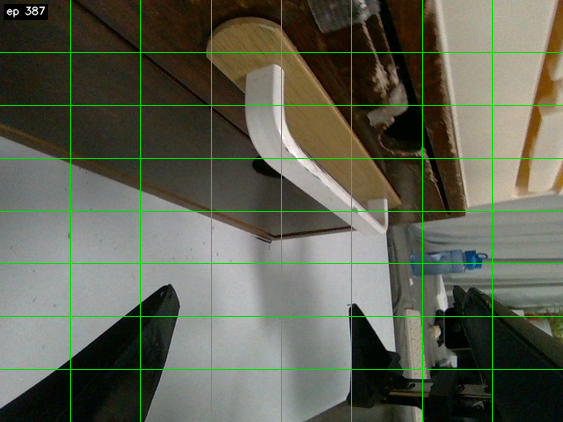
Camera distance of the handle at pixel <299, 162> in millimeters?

134

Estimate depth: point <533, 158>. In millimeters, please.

215

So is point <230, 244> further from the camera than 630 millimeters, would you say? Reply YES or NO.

NO

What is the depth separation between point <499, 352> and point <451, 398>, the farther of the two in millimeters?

212

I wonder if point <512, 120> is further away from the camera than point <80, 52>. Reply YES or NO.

YES

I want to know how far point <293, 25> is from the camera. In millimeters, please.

113

